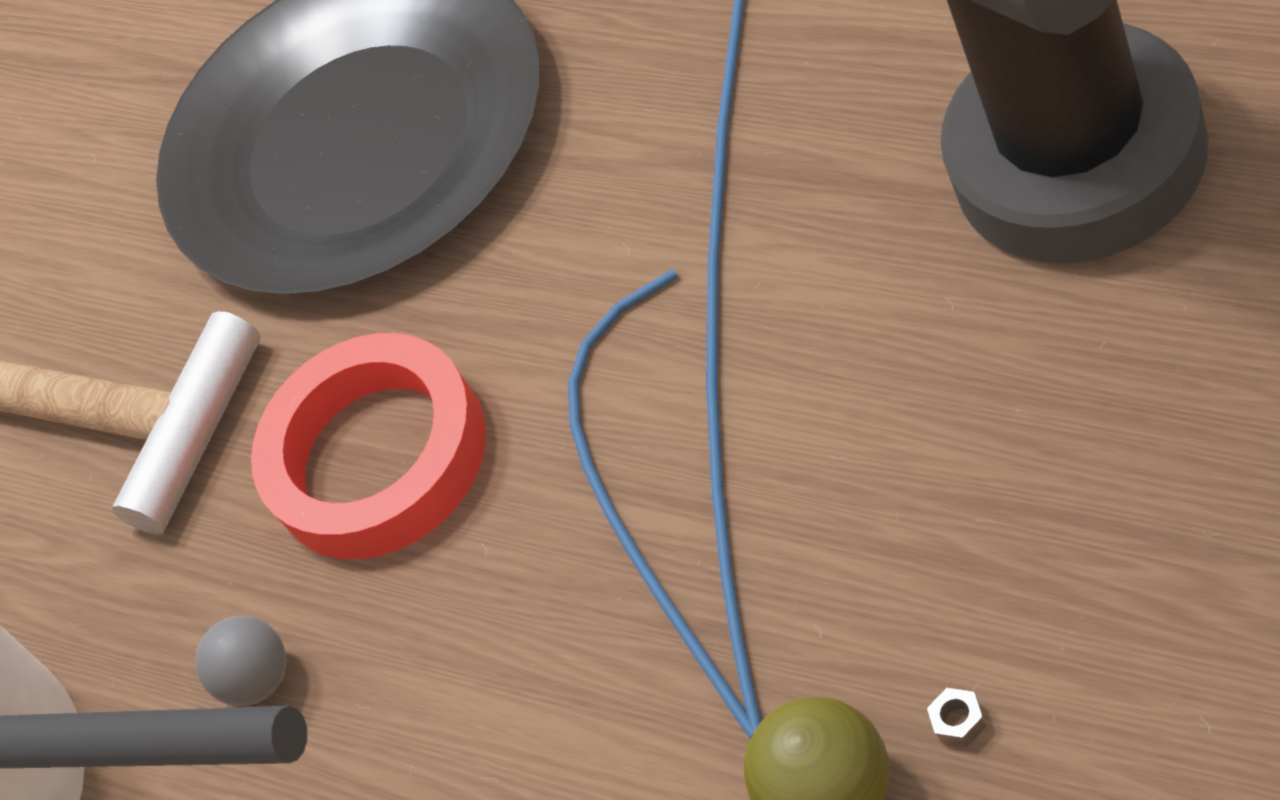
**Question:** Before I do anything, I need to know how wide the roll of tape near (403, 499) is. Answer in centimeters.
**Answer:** Approx. 10.6cm.

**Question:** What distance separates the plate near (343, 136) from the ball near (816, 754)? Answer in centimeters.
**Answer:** Approx. 48.1cm.

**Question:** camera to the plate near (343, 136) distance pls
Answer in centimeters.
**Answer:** Approx. 126.4cm.

